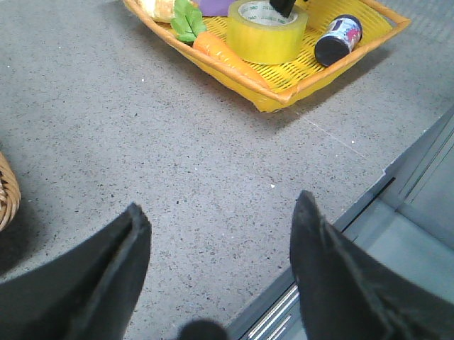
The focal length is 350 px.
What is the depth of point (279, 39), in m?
0.458
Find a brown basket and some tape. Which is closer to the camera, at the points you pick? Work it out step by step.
Brown basket: at (10, 194), depth ≈ 25.0 cm
Tape: at (264, 37), depth ≈ 45.5 cm
Comparison: 25.0 < 45.5
Closer to the camera: brown basket
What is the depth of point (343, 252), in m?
0.089
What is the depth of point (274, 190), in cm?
34.6
